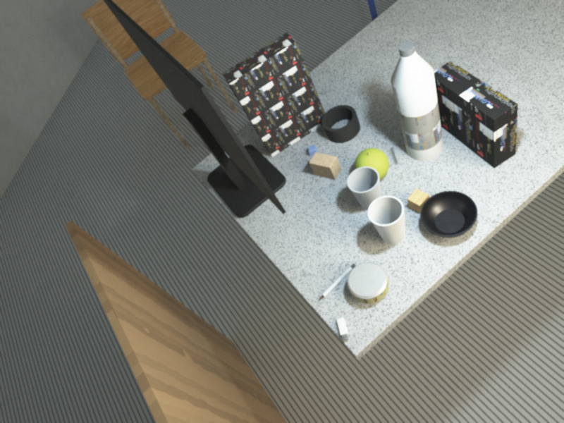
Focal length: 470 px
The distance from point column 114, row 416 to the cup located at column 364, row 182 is 1.69 m.
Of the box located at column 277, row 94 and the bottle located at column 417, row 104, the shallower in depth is the bottle.
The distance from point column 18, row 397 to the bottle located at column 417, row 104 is 2.42 m.
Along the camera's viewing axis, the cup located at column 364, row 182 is 1.12 m out.
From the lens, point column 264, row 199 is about 1.25 m away.
